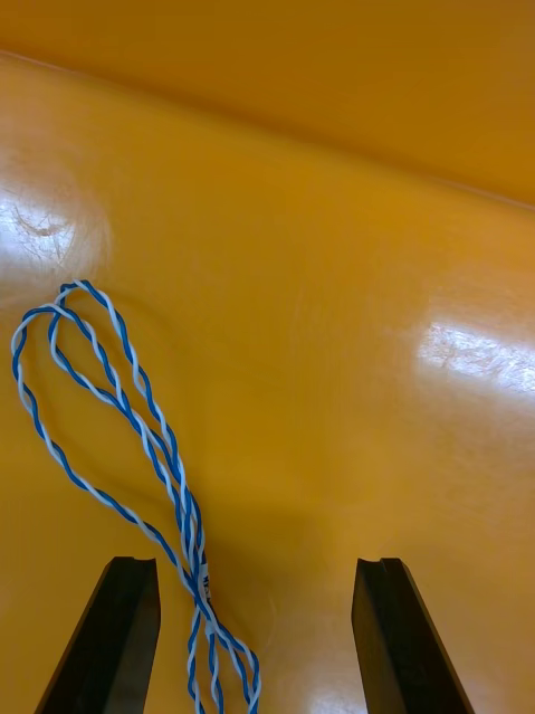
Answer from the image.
I want to know how far the surface at (226, 644) is from the surface at (299, 169). A rough figure will do.
132 millimetres.
How far from the surface at (228, 560) is the surface at (67, 363)? A rough figure will do.
70 millimetres.
How far away does the surface at (110, 394) sit from the point where this was shot? A rough figure will do.
118 millimetres.
So how far away from us is the surface at (67, 363) in this picture? A rough figure will do.
117 millimetres.
